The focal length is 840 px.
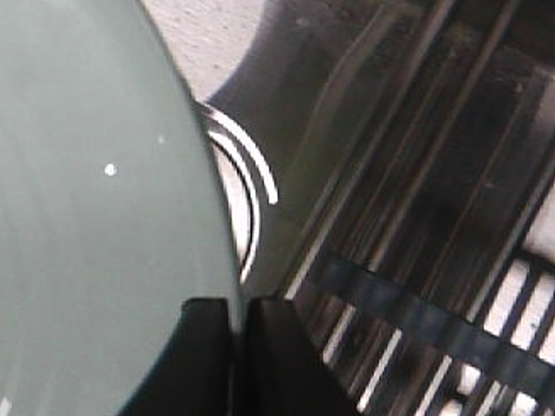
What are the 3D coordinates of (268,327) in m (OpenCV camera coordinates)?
(-0.001, 0.015, 0.105)

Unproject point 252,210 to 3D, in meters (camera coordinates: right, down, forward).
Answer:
(-0.012, 0.001, 0.415)

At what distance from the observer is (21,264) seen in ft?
0.52

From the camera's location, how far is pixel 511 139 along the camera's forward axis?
38.9cm

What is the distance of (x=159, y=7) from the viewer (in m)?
0.42

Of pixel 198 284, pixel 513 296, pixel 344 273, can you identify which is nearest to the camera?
pixel 198 284

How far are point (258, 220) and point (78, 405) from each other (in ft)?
0.85

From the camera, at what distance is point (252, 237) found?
16.28 inches

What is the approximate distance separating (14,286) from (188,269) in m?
0.04

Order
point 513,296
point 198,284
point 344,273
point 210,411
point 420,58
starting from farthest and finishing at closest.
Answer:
point 513,296, point 344,273, point 420,58, point 198,284, point 210,411

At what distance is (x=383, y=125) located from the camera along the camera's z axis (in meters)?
0.26

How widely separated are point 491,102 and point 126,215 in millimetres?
274

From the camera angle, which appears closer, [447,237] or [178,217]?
[178,217]

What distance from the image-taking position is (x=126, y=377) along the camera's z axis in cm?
15.4

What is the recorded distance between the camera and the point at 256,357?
0.327ft

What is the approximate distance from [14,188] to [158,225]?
3.0 centimetres

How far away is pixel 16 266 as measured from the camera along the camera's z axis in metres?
0.16

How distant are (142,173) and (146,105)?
0.01 m

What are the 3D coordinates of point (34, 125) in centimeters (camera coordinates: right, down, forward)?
(-4.5, -1.5, 15.3)

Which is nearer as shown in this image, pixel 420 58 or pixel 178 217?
pixel 178 217

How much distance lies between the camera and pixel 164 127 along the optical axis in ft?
0.48

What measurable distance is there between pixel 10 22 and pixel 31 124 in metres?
0.02

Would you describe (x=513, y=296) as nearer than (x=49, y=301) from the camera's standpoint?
No
